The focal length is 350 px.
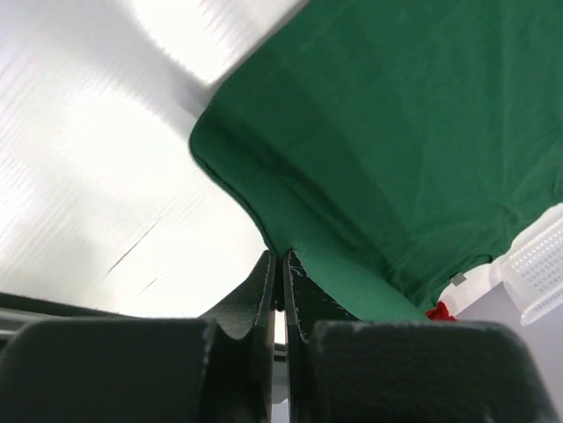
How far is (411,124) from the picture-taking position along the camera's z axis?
304mm

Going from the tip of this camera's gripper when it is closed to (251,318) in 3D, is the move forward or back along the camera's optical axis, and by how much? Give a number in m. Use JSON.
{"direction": "back", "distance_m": 0.072}

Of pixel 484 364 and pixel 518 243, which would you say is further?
pixel 518 243

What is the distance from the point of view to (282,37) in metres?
0.201

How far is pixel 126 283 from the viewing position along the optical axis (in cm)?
28.1

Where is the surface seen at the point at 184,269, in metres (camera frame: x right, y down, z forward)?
(-0.087, 0.045, 0.300)

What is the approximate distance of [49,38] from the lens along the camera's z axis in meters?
0.156

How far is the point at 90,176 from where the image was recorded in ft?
0.681

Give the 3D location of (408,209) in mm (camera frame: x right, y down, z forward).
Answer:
(145, -9, 400)

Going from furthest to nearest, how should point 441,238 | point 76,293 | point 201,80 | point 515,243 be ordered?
point 515,243
point 441,238
point 76,293
point 201,80

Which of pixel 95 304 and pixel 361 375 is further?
pixel 95 304

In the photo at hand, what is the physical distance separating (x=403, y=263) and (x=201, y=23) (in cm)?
41.9

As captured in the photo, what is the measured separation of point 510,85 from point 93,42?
0.355 meters

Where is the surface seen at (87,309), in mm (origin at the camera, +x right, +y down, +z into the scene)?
(-162, 76, 282)

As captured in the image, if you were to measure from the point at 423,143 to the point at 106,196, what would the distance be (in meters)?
0.276

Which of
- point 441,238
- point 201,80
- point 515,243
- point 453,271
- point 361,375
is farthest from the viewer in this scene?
point 515,243

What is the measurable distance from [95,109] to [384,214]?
0.298 m

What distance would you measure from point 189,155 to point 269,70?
74 mm

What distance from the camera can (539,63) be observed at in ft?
1.076

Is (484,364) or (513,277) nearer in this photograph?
(484,364)

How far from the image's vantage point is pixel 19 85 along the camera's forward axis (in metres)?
0.163

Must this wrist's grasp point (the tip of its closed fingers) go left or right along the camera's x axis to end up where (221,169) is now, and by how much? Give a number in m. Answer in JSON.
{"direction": "left", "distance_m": 0.041}

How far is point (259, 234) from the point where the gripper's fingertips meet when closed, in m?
0.166

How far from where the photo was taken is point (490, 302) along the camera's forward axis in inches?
35.79

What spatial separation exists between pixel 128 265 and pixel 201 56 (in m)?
0.167

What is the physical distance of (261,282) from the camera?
0.105 m

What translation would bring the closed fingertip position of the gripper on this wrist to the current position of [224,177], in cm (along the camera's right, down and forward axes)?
(-3.9, -4.4, 8.7)
